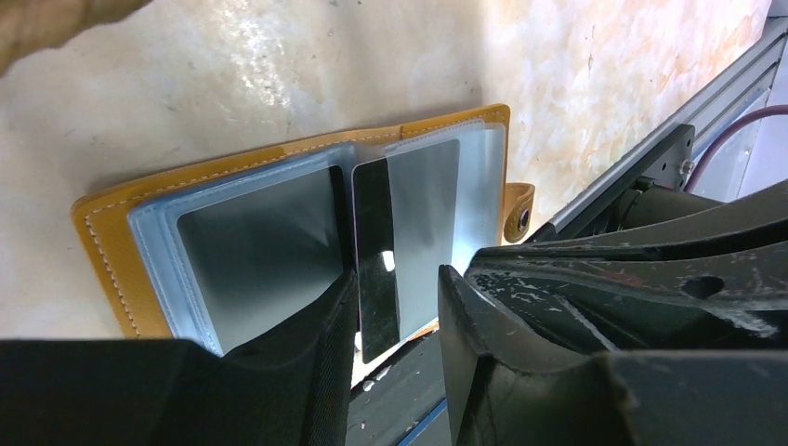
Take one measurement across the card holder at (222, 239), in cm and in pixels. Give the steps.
Actual size ≈ 15.4 cm
Edge pixels: (105, 289), (507, 219)
Size in pixels = √((507 - 105)² + (289 - 219)²) = 408 px
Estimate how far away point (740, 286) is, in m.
0.10
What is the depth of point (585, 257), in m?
0.14
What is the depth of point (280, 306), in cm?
13.9
